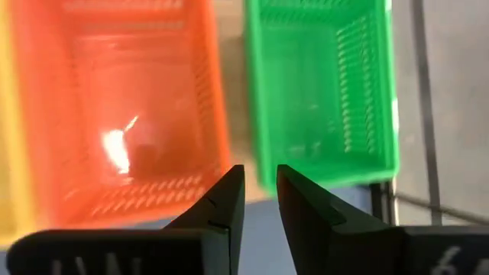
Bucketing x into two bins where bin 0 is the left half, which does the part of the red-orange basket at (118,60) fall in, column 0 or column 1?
column 0
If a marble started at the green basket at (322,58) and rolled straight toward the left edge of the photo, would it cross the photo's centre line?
yes
